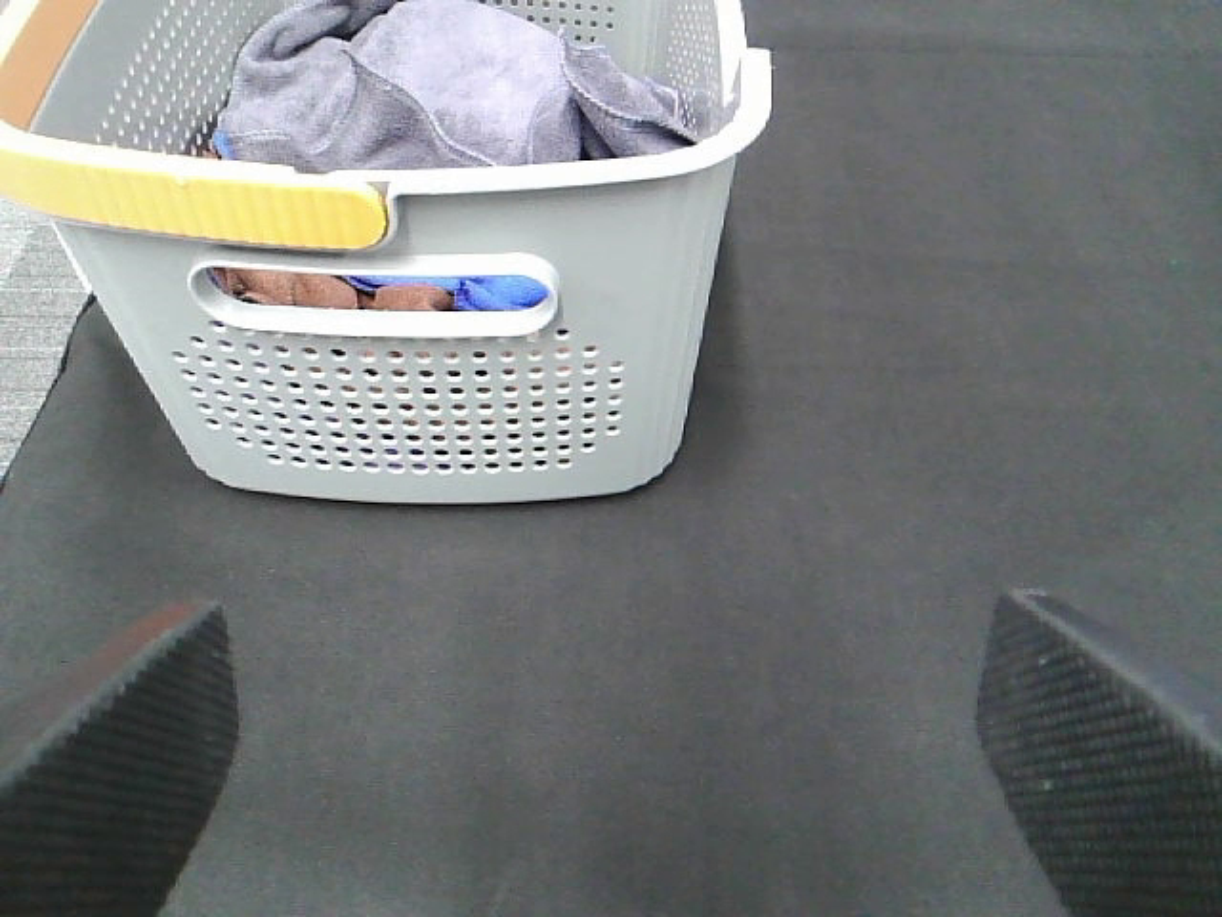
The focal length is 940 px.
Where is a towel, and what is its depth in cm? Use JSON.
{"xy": [449, 86], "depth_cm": 50.1}
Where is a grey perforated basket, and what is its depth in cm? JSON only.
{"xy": [442, 383], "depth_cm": 35.4}
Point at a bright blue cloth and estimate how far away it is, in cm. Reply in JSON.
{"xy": [501, 295], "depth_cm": 42.6}
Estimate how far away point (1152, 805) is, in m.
0.089
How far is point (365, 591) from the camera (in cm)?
40.3
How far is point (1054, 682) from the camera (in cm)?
10.5
